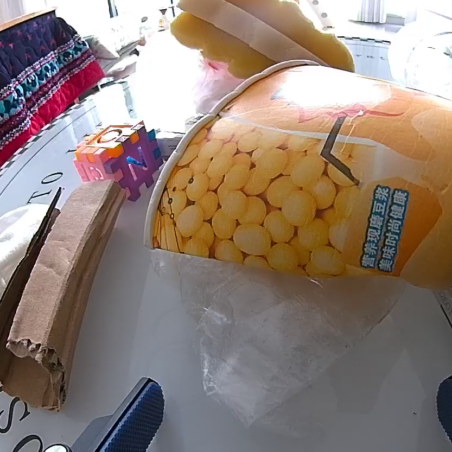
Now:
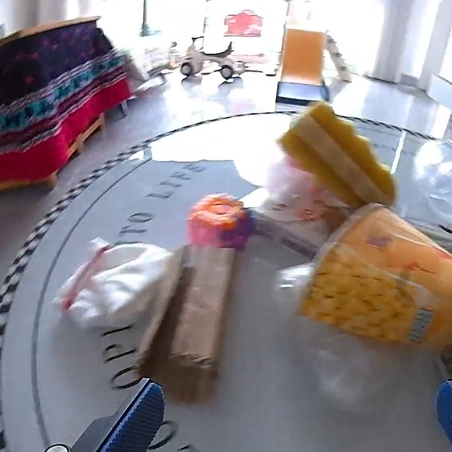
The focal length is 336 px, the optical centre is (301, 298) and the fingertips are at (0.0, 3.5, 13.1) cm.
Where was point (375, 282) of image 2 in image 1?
[274, 154]
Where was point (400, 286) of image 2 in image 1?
[325, 150]
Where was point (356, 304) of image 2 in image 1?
[236, 204]
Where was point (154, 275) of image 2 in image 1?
[26, 239]
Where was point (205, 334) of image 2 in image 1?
[45, 306]
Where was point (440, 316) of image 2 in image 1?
[425, 200]
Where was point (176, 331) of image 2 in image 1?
[17, 307]
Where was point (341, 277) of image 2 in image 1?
[213, 161]
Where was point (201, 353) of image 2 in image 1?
[35, 336]
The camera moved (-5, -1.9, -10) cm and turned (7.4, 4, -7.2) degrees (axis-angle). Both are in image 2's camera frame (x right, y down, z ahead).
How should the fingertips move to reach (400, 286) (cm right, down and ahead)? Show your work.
Same point in image 1: (325, 150)
Lens distortion: large, but it mostly cancels out here
Corrected for the turn = (325, 150) rotated by (-7.4, -4, 7.2) degrees = (316, 202)
Shift in x = 316 - 400 = -84 px
Pixels from centre = 316 - 301 = 15 px
Depth = (focal length * move right - pixels from centre * move ahead) / shift = (336 * (-5) - 15 * (-10)) / (-84) = (-1680 - (-150)) / (-84) = -1530 / (-84) = 18.2 cm
Right of the camera = (x - centre x) * depth / focal length = (400 - 301) * 18.2 / 336 = 5.4 cm
Down from the camera = (y - centre y) * depth / focal length = (286 - 298) * 18.2 / 336 = -0.6 cm
Offset = (right, down, depth) - fingertips = (5.4, -0.6, 18.2) - (0.0, 3.5, 13.1) = (5.4, -4.1, 5.1) cm
Between the fingers? no
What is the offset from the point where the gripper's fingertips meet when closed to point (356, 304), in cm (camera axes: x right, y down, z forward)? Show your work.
Same point in image 1: (236, 204)
Lens distortion: small
Corrected for the turn = (236, 204) rotated by (-7.4, -4, 7.2) degrees = (223, 240)
Shift in x = 223 - 356 = -133 px
Pixels from centre = 223 - 301 = -78 px
Depth = (focal length * move right - pixels from centre * move ahead) / shift = (336 * (-5) - (-78) * (-10)) / (-133) = (-1680 - 780) / (-133) = -2460 / (-133) = 18.5 cm
Right of the camera = (x - centre x) * depth / focal length = (356 - 301) * 18.5 / 336 = 3.0 cm
Down from the camera = (y - centre y) * depth / focal length = (304 - 298) * 18.5 / 336 = 0.3 cm
Offset = (right, down, depth) - fingertips = (3.0, 0.3, 18.5) - (0.0, 3.5, 13.1) = (3.0, -3.2, 5.4) cm
Between the fingers? no
